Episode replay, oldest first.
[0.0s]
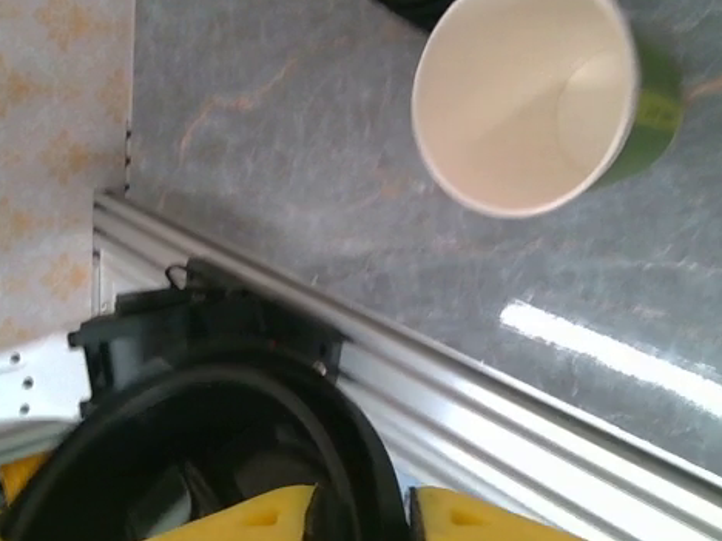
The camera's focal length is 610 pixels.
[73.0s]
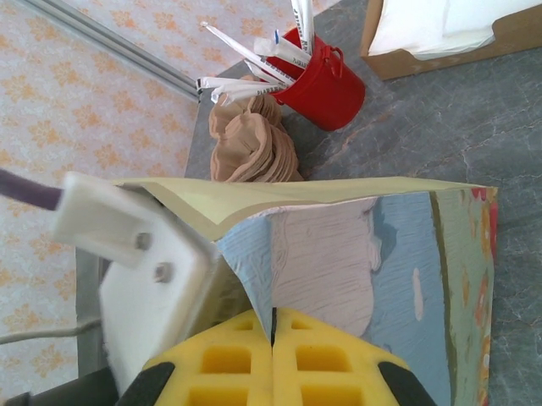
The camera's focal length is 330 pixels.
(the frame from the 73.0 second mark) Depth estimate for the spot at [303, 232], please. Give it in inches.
3.7 in, roughly.
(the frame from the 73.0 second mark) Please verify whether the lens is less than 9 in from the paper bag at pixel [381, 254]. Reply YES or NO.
YES
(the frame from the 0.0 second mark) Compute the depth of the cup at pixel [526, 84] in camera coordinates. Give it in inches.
Maybe 11.3 in.
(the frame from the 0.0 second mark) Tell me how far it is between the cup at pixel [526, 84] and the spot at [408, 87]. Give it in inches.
About 4.5 in, straight-line.
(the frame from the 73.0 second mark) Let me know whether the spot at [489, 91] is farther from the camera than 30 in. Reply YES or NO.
NO
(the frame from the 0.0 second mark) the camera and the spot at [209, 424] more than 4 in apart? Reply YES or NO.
YES
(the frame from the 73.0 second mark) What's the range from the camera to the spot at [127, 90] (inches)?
Its depth is about 31.1 in.
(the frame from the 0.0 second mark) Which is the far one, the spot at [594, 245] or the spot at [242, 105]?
The spot at [242, 105].
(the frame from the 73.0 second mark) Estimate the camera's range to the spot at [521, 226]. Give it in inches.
I'd say 11.6 in.
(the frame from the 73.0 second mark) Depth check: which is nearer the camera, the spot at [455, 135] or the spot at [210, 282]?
That would be the spot at [210, 282].
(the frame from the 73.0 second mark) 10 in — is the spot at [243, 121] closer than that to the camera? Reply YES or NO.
NO
